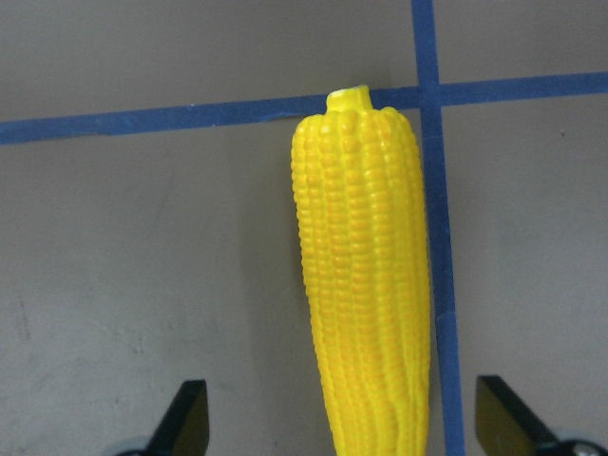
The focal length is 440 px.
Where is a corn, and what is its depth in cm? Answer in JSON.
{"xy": [355, 157], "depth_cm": 15.4}
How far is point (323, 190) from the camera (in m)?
0.159
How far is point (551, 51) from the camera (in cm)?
19.8
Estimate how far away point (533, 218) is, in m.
0.208
